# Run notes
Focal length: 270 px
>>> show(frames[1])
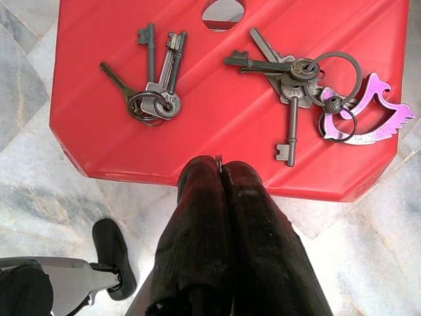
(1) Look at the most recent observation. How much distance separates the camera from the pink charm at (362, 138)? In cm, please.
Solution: 18.7 cm.
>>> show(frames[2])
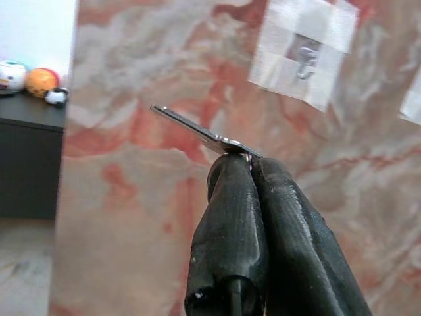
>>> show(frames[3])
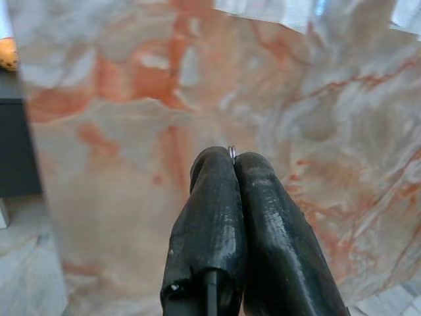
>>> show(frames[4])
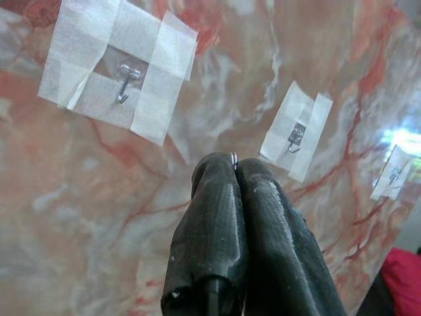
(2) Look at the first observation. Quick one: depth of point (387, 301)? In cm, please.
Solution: 57.9 cm.
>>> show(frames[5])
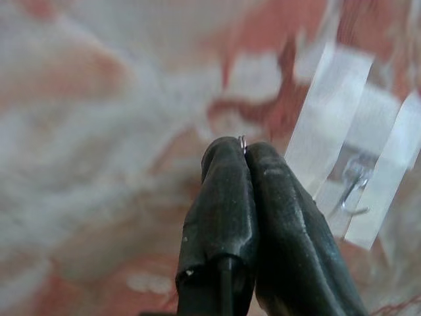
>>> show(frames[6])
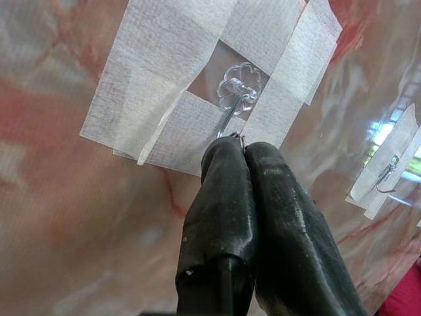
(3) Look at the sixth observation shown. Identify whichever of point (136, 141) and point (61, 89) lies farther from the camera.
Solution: Point (136, 141).
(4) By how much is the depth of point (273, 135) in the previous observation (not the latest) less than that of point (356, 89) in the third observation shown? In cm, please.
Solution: 17.3 cm.
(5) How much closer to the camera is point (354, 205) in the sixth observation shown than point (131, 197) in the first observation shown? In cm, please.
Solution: 37.4 cm.
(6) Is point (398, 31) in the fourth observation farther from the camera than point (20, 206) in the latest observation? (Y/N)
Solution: Y.
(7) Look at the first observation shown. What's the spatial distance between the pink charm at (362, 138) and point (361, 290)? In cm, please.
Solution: 55.6 cm.
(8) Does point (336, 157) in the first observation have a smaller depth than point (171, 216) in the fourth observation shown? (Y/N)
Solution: Y.
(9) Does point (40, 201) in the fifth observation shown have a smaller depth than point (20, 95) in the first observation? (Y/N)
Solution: Y.
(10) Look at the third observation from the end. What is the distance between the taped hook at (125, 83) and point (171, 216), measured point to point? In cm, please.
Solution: 12.8 cm.
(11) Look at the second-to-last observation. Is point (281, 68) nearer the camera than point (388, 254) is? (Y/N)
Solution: Y.
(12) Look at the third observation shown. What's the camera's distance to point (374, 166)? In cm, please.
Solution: 42.3 cm.
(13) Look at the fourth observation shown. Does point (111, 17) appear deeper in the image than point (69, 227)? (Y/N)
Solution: N.
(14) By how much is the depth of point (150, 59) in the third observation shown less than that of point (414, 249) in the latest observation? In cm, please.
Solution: 31.1 cm.
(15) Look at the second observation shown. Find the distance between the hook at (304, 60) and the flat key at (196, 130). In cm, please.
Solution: 18.9 cm.
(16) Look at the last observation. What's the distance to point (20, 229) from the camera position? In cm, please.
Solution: 9.7 cm.
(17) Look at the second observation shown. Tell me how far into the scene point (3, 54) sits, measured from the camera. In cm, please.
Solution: 97.3 cm.
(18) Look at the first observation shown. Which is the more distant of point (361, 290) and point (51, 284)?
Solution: Point (361, 290).
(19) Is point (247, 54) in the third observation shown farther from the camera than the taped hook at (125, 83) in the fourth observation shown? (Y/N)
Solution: Y.
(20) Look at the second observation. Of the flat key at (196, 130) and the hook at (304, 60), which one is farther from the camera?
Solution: The hook.
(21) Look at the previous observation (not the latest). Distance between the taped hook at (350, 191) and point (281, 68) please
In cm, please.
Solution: 8.7 cm.
